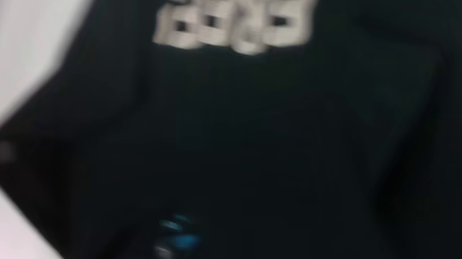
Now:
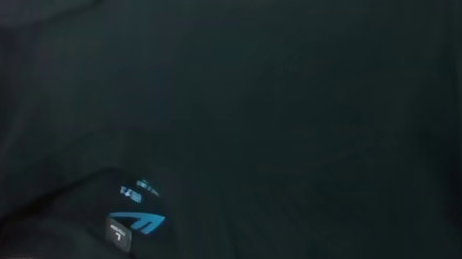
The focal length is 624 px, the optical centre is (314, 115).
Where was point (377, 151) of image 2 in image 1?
[321, 159]
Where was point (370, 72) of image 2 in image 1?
[312, 110]
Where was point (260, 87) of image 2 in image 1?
[249, 134]
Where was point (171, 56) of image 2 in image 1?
[191, 125]
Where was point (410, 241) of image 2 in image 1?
[344, 211]
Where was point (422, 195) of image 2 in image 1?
[348, 181]
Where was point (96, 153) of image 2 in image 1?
[147, 202]
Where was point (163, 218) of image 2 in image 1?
[194, 236]
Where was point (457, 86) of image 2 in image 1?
[360, 108]
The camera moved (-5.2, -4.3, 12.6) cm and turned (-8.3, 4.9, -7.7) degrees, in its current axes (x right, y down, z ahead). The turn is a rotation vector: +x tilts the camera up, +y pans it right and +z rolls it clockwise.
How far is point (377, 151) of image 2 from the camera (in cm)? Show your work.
Match in image 1: (321, 159)
Lens distortion: small
Corrected for the turn = (321, 159) rotated by (8.3, -4.9, 7.7) degrees = (268, 66)
Shift in x = 268 − 377 = -109 px
Pixels from centre = 268 − 314 = -46 px
Depth = (focal length × move right − pixels from centre × move ahead) / shift = (624 × (-5.2) − (-46) × 12.6) / (-109) = (-3244.8 − (-579.6)) / (-109) = -2665.2 / (-109) = 24.5 cm
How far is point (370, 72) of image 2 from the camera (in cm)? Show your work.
Match in image 1: (312, 110)
Lens distortion: small
Corrected for the turn = (312, 110) rotated by (8.3, -4.9, 7.7) degrees = (265, 15)
Shift in x = 265 − 370 = -105 px
Pixels from centre = 265 − 314 = -49 px
Depth = (focal length × move right − pixels from centre × move ahead) / shift = (624 × (-5.2) − (-49) × 12.6) / (-105) = (-3244.8 − (-617.4)) / (-105) = -2627.4 / (-105) = 25.0 cm
